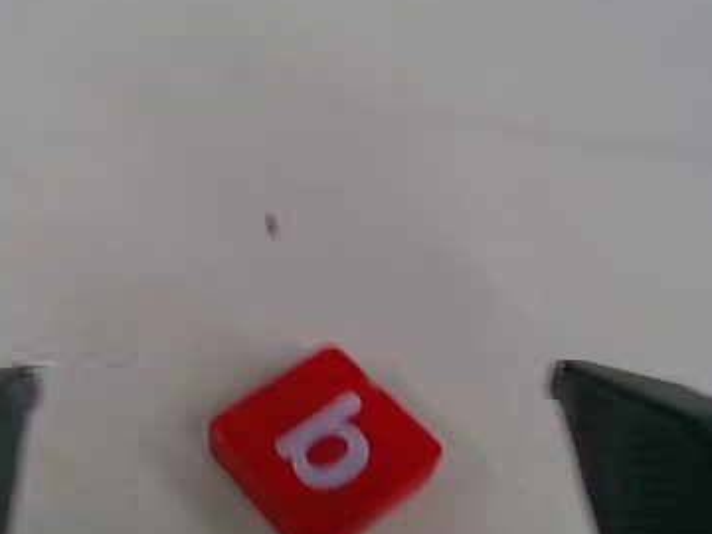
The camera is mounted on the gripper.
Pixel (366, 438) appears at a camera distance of 14.8 centimeters.
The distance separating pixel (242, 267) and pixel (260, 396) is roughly 3.9 centimeters.
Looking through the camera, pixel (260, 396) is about 15.2 centimeters away.
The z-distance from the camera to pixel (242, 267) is 18.0 centimeters.
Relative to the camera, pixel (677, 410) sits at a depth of 8.0 centimeters.
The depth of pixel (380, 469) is 14.4 centimeters.
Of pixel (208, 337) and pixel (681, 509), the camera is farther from pixel (208, 337).
